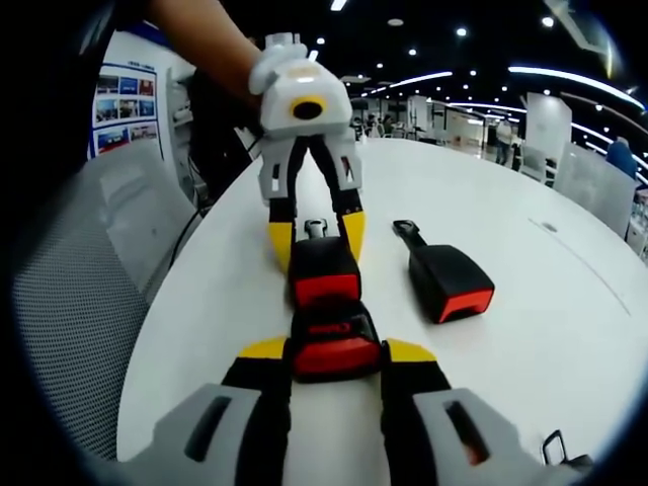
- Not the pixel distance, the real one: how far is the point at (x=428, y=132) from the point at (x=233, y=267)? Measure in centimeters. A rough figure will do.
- I'd say 657cm.
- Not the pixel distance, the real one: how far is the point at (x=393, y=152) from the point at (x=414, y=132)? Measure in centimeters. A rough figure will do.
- I'd say 538cm.
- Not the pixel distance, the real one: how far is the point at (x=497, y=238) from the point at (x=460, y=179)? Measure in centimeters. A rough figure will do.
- I'd say 31cm.
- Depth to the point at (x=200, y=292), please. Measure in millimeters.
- 174mm, roughly.
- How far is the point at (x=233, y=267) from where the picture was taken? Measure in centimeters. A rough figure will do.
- The camera is 20cm from the point at (x=233, y=267).
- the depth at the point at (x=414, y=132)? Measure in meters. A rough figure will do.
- I'd estimate 4.94m.
